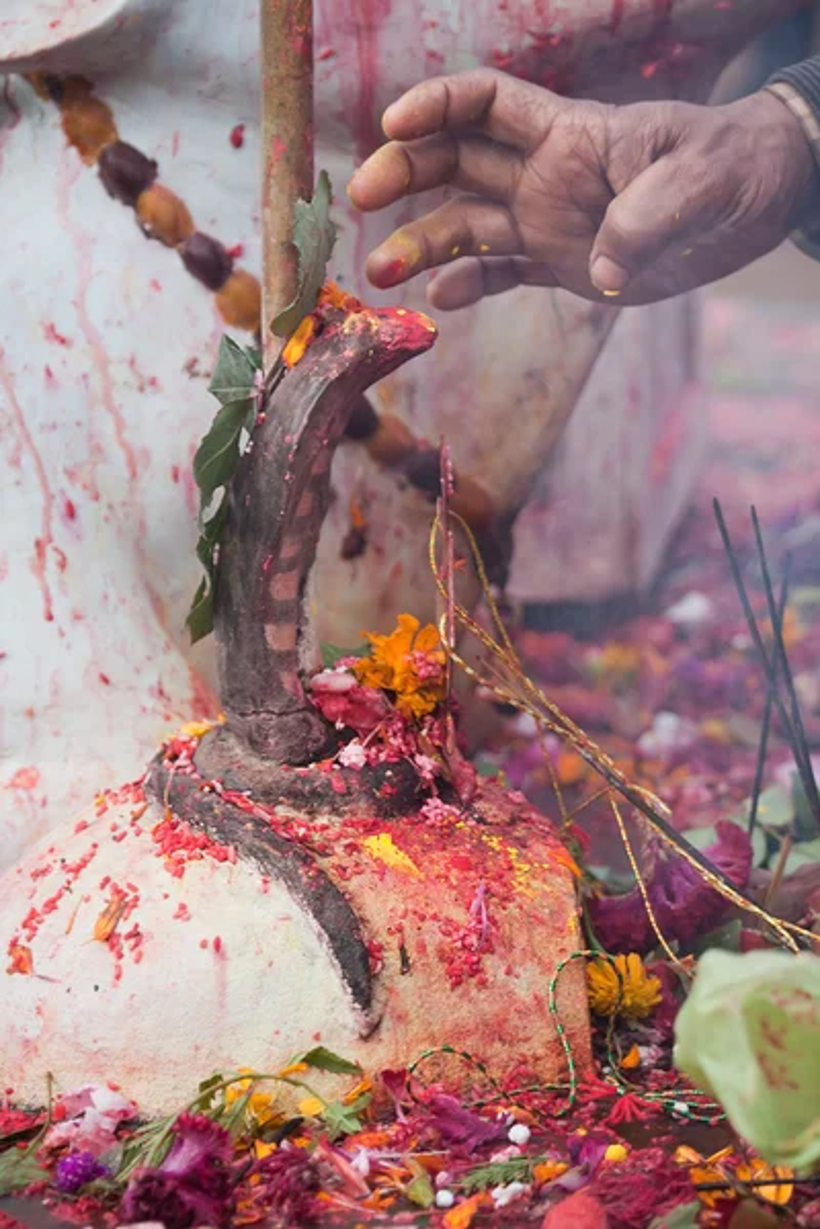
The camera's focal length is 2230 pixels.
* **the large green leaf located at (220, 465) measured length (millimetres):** 132
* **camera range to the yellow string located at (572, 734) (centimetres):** 102.1
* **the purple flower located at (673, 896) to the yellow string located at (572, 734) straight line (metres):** 0.093
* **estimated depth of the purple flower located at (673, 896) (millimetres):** 1041
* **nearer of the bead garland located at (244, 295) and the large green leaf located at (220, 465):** large green leaf
